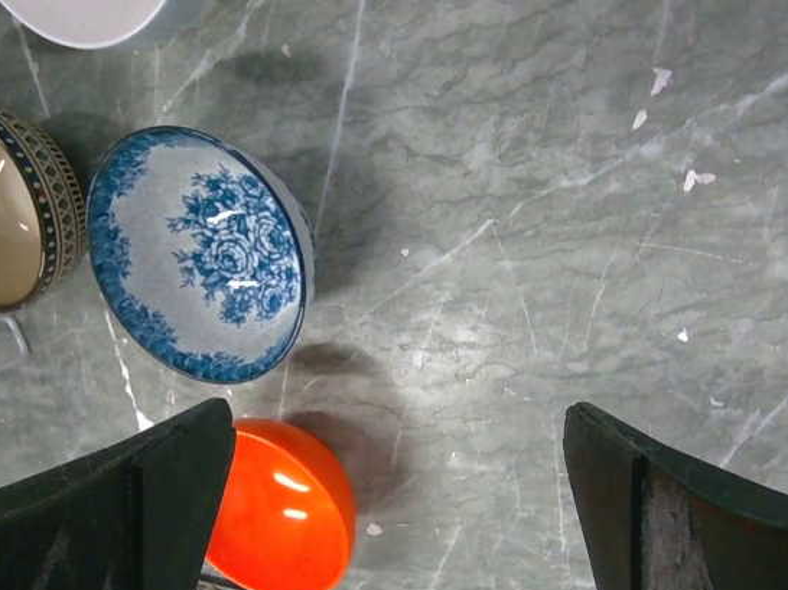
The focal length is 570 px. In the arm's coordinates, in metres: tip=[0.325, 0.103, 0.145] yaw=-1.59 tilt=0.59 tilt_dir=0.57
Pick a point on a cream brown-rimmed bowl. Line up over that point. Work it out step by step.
Cream brown-rimmed bowl: pixel (15, 202)
Where the gripper would land: (514, 273)
Offset right in the picture: about -0.299 m
Offset up in the picture: about 0.018 m
Picture right, in the arm's axes = (cos(yaw), sin(yaw)) = (cos(-1.59), sin(-1.59)) = (-0.019, -1.000)
Picture up, in the arm's axes = (-sin(yaw), cos(yaw)) = (1.000, -0.019)
Move = offset right * picture right + offset up * picture up = -0.299 * (-0.019, -1.000) + 0.018 * (1.000, -0.019) = (0.024, 0.299) m
New position = tip + move = (0.325, 0.103) + (0.024, 0.299) = (0.349, 0.402) m
Length of the move = sqrt(0.024^2 + 0.299^2) = 0.300 m
Lined up already (within 0.02 m)? 0.300 >= 0.02, so no
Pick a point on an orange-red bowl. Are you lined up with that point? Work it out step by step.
Orange-red bowl: pixel (282, 541)
Where the gripper would land: (514, 273)
Offset right in the picture: about -0.123 m
Offset up in the picture: about -0.172 m
Picture right, in the arm's axes = (cos(yaw), sin(yaw)) = (cos(-1.59), sin(-1.59)) = (-0.019, -1.000)
Picture up, in the arm's axes = (-sin(yaw), cos(yaw)) = (1.000, -0.019)
Move = offset right * picture right + offset up * picture up = -0.123 * (-0.019, -1.000) + (-0.172) * (1.000, -0.019) = (-0.170, 0.126) m
New position = tip + move = (0.325, 0.103) + (-0.170, 0.126) = (0.155, 0.229) m
Length of the move = sqrt((-0.170)^2 + 0.126^2) = 0.212 m
Lined up (within 0.02 m)? 0.212 >= 0.02, so no
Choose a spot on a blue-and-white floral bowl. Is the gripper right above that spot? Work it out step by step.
Blue-and-white floral bowl: pixel (201, 238)
Where the gripper would land: (514, 273)
Offset right in the picture: about -0.165 m
Offset up in the picture: about 0.006 m
Picture right, in the arm's axes = (cos(yaw), sin(yaw)) = (cos(-1.59), sin(-1.59)) = (-0.019, -1.000)
Picture up, in the arm's axes = (-sin(yaw), cos(yaw)) = (1.000, -0.019)
Move = offset right * picture right + offset up * picture up = -0.165 * (-0.019, -1.000) + 0.006 * (1.000, -0.019) = (0.009, 0.165) m
New position = tip + move = (0.325, 0.103) + (0.009, 0.165) = (0.334, 0.268) m
Length of the move = sqrt(0.009^2 + 0.165^2) = 0.165 m
Lined up (within 0.02 m)? 0.165 >= 0.02, so no
